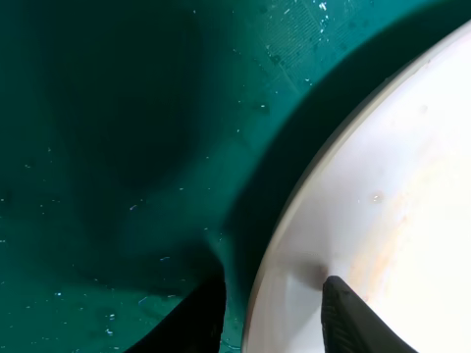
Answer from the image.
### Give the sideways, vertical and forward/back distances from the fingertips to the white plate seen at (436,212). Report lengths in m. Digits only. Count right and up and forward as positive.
0.052, 0.019, 0.014

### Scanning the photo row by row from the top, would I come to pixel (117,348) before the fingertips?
no

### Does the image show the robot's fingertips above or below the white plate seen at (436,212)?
below

